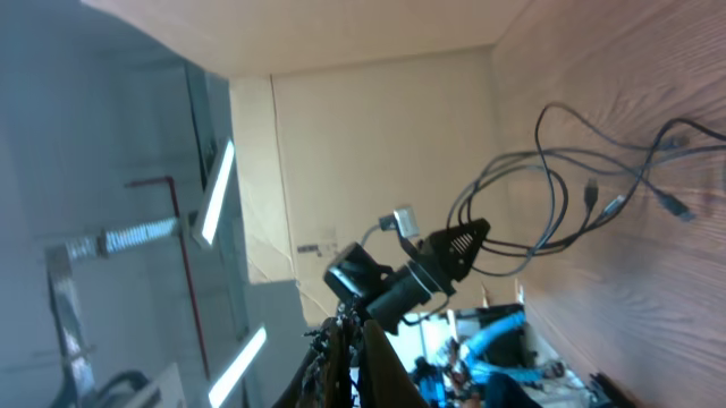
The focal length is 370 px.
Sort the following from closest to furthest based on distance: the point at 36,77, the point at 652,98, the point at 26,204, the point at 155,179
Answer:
the point at 652,98, the point at 26,204, the point at 36,77, the point at 155,179

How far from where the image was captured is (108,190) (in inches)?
98.06

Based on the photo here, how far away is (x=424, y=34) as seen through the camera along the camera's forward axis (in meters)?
0.868

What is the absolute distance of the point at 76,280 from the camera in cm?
216.2

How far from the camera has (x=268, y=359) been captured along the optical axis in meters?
3.181

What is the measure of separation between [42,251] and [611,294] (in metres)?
2.585

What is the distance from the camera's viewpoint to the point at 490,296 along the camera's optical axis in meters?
1.091

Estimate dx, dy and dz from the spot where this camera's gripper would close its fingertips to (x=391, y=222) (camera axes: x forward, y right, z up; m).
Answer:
(0.403, 0.043, 0.007)

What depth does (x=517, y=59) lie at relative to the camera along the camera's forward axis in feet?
2.669

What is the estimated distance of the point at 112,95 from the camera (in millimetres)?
2716

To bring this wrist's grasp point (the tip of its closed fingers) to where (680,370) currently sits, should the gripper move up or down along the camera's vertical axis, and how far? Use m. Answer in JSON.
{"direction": "down", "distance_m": 0.176}

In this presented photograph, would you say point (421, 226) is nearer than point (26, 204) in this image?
Yes

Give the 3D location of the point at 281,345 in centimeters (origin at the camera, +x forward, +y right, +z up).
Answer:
(317.0, -67.3, -123.8)

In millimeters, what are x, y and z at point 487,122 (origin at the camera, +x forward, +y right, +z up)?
(1092, 378, 234)

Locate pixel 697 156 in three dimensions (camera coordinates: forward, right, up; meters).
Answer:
(0.391, 0.362, 0.048)

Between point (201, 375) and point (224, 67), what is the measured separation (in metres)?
2.677

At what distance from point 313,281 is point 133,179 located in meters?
2.248

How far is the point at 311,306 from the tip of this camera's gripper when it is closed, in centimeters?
105.6

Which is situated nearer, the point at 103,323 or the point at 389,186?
the point at 389,186

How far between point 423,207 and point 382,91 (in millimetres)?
364

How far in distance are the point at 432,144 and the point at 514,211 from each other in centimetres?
30.2

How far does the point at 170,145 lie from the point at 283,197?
8.019 ft

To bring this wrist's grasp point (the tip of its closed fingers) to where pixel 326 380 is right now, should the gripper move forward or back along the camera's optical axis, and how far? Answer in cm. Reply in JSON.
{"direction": "back", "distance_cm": 3.3}

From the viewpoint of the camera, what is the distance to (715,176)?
37.5cm

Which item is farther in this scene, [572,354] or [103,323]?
[103,323]

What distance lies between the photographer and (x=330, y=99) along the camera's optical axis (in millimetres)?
1073

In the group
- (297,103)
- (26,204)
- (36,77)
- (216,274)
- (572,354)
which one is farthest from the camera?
(216,274)
